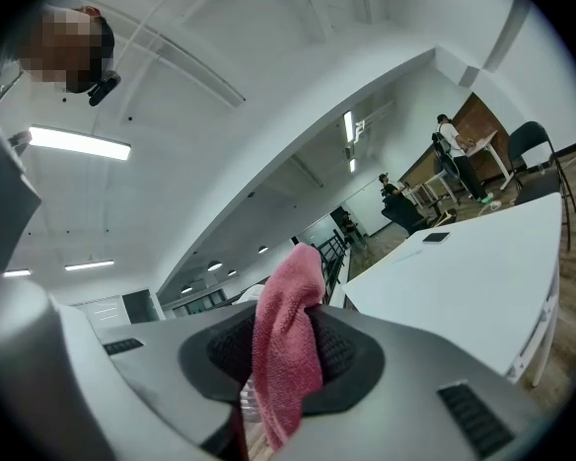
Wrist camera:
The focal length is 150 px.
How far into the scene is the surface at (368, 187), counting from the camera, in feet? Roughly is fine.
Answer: ~17 ft
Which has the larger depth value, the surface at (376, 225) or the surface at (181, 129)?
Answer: The surface at (376, 225)
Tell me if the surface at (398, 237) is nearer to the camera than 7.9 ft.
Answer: No
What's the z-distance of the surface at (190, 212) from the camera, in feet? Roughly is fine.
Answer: ~8 ft
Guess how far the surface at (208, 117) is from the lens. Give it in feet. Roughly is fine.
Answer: ~6 ft
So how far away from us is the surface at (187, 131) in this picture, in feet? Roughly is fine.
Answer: ~6 ft
